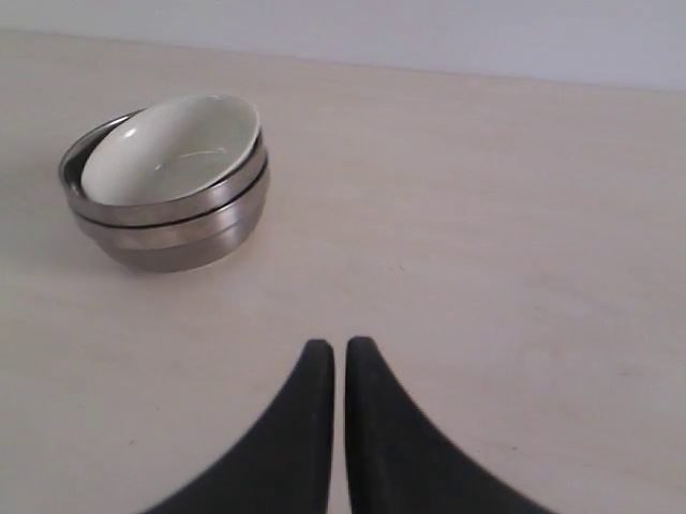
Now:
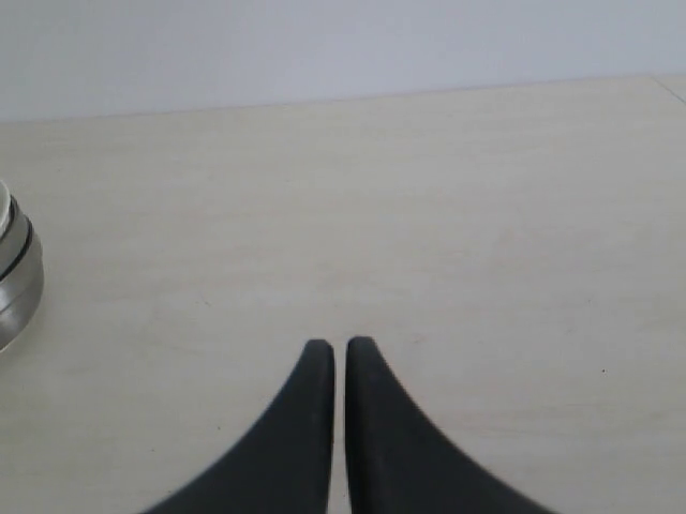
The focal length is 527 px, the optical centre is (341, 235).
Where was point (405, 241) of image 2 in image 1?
[627, 260]
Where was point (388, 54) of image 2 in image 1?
[644, 47]
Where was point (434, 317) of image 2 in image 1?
[650, 354]
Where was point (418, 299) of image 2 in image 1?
[633, 328]
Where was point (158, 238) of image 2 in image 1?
[363, 193]
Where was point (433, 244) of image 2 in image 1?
[661, 272]
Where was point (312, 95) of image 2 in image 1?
[540, 79]
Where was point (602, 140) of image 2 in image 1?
out of view
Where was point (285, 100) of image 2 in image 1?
[509, 79]
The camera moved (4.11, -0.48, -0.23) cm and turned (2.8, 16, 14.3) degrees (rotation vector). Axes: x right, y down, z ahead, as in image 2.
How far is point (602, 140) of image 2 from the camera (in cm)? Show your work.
In image 1: out of view, so can't triangulate
Depth by eye ≈ 54.0 cm
